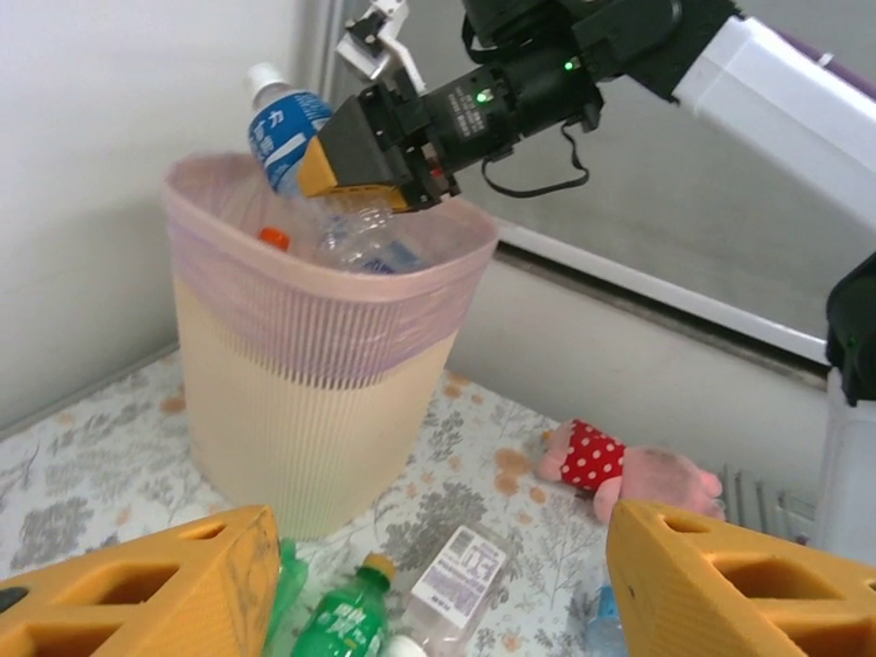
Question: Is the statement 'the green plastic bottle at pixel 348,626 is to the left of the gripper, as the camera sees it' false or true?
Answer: true

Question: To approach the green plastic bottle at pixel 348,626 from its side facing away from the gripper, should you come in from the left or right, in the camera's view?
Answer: left

